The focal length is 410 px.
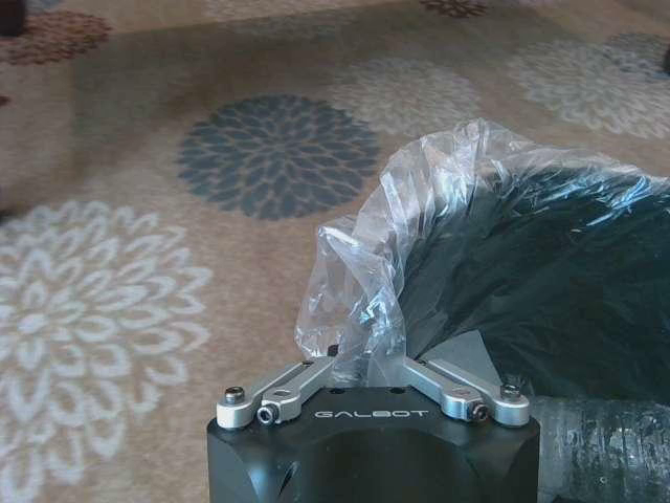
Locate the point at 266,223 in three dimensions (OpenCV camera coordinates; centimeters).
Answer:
(-11.3, -5.3, 66.1)

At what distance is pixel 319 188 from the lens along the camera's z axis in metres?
0.717

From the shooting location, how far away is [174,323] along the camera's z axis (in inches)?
21.38

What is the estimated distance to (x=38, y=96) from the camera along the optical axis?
85.1cm

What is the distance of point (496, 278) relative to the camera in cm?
23.8

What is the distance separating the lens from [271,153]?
0.772 metres

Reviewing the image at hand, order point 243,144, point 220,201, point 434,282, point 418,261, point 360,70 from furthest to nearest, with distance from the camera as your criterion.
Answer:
point 360,70
point 243,144
point 220,201
point 434,282
point 418,261

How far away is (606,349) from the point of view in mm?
258

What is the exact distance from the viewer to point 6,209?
2.143 ft

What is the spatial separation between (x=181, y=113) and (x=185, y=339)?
51.8 cm

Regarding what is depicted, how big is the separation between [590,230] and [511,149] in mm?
64

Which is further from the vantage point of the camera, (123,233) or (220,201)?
(220,201)

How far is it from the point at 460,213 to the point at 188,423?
408 mm

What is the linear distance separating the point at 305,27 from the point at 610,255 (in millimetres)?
1103

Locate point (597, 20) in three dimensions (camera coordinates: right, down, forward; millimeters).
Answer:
(786, -714, 1239)

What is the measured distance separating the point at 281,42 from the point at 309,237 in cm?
66.6

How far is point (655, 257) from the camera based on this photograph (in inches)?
8.79

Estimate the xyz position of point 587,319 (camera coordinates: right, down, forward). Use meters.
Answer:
(0.153, 0.038, 0.250)

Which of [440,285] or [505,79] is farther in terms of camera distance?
[505,79]

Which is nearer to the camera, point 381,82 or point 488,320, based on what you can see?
point 488,320

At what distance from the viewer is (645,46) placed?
3.731 ft

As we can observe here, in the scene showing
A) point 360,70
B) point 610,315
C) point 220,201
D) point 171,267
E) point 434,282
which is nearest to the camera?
point 434,282

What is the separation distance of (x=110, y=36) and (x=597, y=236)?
1.209 metres
